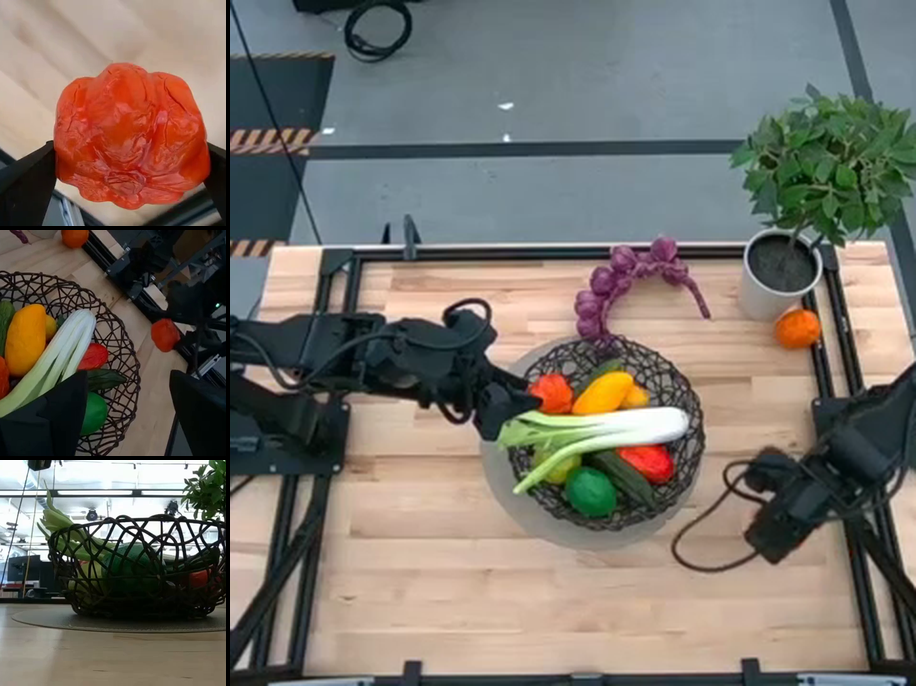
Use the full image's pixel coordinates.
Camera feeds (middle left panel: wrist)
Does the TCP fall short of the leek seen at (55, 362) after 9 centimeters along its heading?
Yep
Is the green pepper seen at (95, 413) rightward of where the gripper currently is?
Nope
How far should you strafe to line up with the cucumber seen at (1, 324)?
Left by 18.6 centimeters
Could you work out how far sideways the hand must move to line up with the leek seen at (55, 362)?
Left by 9.7 centimeters
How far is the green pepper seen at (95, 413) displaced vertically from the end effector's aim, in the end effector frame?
Down by 15.8 centimeters
